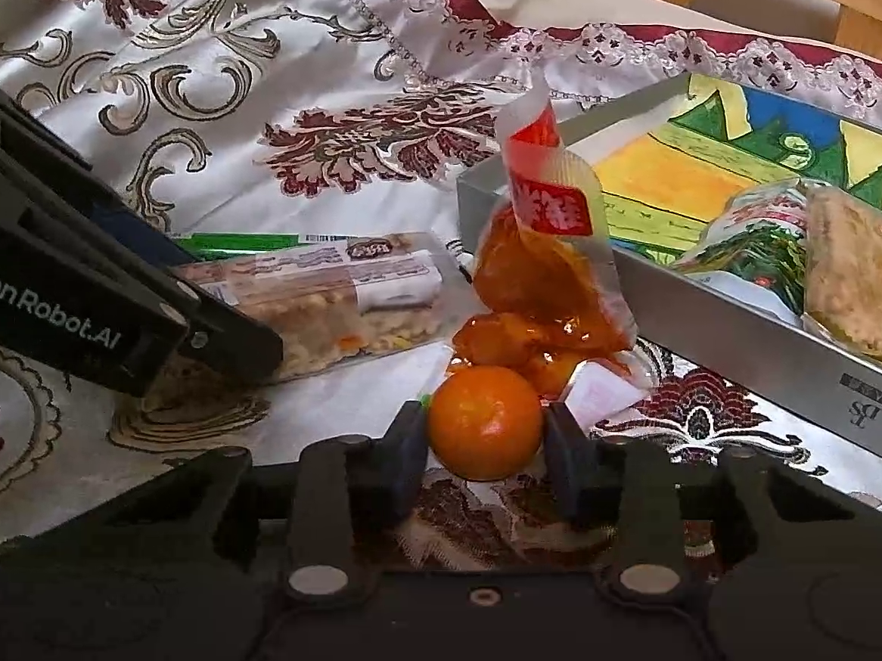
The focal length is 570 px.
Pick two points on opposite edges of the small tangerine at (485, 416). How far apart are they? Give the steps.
Actual size ≈ 3.1 cm
Edges: (485, 364), (485, 482)
Apparent size = 482 − 364 = 118 px
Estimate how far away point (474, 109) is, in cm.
34.9
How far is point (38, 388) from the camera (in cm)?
13.5
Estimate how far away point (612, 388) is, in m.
0.184
